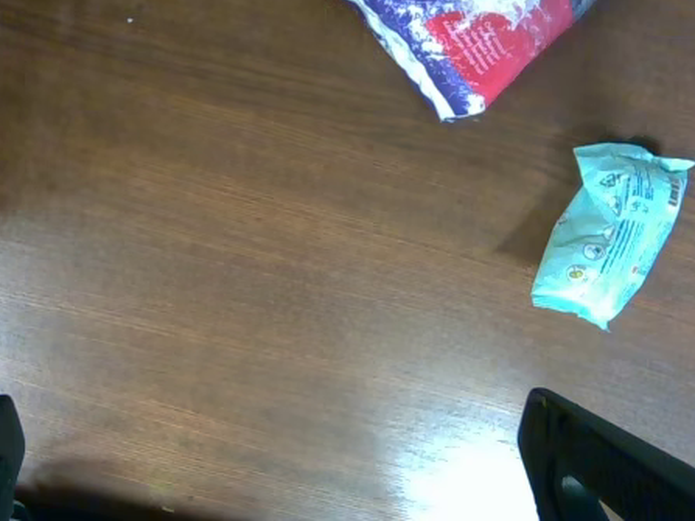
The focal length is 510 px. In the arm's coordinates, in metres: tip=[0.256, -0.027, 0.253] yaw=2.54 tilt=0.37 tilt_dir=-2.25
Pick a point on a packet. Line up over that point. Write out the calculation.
Packet: pixel (613, 226)
Going straight down, the gripper lands at: (263, 258)
Offset right in the picture: about 0.232 m
Offset up in the picture: about 0.027 m
Picture right, in the arm's axes = (cos(yaw), sin(yaw)) = (cos(2.54), sin(2.54)) = (-0.824, 0.566)
Picture up, in the arm's axes = (-sin(yaw), cos(yaw)) = (-0.566, -0.824)
Move = offset right * picture right + offset up * picture up = 0.232 * (-0.824, 0.566) + 0.027 * (-0.566, -0.824) = (-0.206, 0.109) m
New position = tip + move = (0.256, -0.027) + (-0.206, 0.109) = (0.050, 0.082) m
Length of the move = sqrt((-0.206)^2 + 0.109^2) = 0.233 m
Lined up before moving (within 0.02 m)? 0.233 >= 0.02, so no
